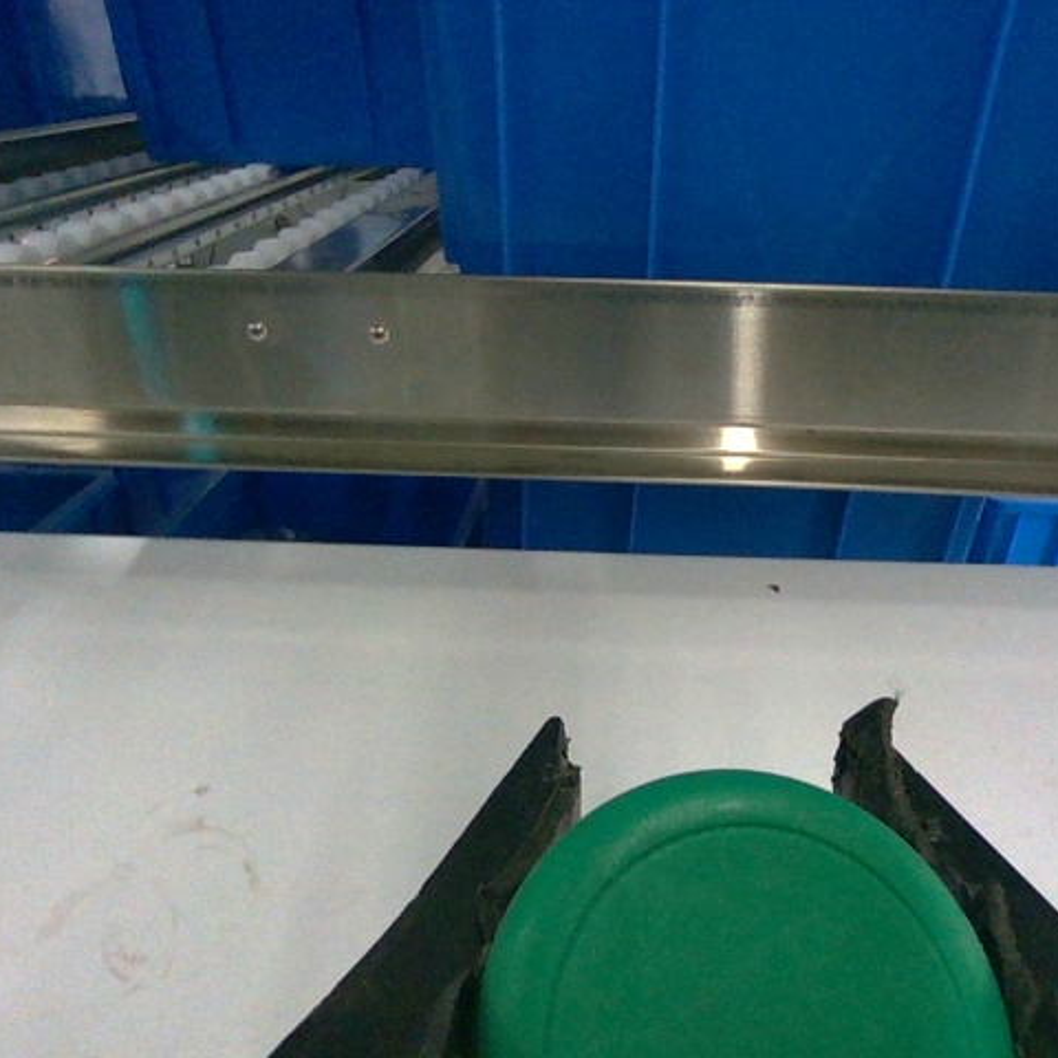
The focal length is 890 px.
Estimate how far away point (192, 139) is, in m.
0.822
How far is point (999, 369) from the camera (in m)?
0.385
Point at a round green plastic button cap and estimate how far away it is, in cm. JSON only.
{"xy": [728, 913], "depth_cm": 6.7}
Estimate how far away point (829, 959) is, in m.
0.064
